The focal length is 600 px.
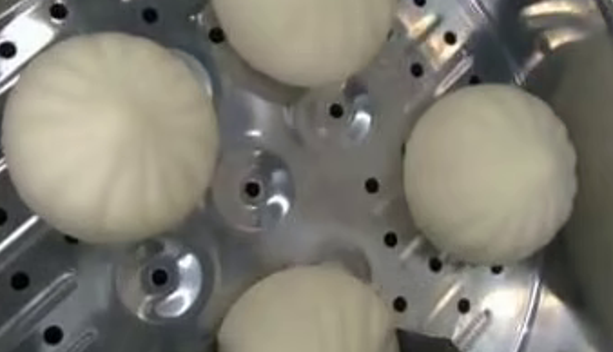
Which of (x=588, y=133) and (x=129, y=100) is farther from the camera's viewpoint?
(x=588, y=133)

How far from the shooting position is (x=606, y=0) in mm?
244

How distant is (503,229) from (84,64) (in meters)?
0.164

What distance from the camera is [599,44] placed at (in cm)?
25.1

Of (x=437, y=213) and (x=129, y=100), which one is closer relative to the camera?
(x=129, y=100)

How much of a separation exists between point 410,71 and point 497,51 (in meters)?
0.044

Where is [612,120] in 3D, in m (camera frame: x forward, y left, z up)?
(0.250, -0.125, 0.022)

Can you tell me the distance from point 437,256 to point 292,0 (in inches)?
4.97

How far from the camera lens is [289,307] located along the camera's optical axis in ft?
0.754

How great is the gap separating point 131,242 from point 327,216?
0.081 m

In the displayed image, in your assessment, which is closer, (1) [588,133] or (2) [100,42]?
(2) [100,42]

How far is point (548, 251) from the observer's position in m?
0.272

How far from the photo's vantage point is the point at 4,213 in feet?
0.711

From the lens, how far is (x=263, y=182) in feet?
0.808

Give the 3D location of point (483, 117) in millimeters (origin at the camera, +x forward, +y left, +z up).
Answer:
(238, -69, 23)

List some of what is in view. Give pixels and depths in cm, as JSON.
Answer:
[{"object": "perforated tray", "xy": [26, 312], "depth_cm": 21.1}, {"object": "bun", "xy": [312, 336], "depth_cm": 22.5}]

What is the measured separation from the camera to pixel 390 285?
0.256 metres

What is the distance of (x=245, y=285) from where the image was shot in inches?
9.33
